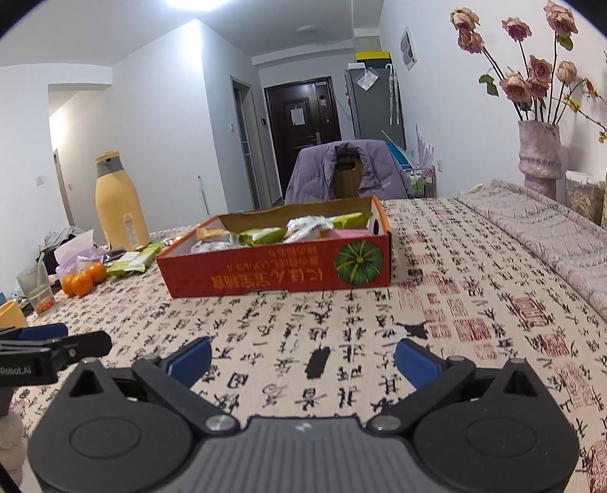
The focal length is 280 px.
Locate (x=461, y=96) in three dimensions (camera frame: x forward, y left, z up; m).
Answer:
(1.096, -0.829, 0.940)

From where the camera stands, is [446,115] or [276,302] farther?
[446,115]

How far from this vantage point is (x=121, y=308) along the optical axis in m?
0.407

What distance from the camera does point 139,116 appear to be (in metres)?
2.505

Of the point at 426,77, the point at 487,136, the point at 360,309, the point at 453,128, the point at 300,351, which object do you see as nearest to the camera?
the point at 300,351

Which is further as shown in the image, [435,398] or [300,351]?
[300,351]

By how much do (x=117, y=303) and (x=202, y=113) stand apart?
280.2 centimetres

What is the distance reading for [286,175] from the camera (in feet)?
15.872

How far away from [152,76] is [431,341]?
3.610 m

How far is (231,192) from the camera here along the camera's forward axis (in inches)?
121.52

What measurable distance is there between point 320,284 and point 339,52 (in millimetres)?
5012

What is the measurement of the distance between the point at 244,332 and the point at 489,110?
128.7cm

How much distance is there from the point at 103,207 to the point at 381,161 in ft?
3.778

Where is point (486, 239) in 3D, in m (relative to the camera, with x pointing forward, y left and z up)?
(0.432, -0.330, 0.064)

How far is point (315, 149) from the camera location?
1296 millimetres

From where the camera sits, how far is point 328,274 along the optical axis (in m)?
0.351

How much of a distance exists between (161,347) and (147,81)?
3.485m

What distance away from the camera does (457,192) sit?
1512 mm

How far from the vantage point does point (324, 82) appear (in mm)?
4007

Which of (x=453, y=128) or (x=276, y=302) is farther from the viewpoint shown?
(x=453, y=128)

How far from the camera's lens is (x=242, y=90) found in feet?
11.513

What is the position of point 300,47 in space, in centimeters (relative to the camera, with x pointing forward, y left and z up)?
(354.2, 7.3, 373.6)

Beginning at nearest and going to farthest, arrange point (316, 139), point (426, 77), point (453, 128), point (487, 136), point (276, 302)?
1. point (276, 302)
2. point (487, 136)
3. point (453, 128)
4. point (426, 77)
5. point (316, 139)
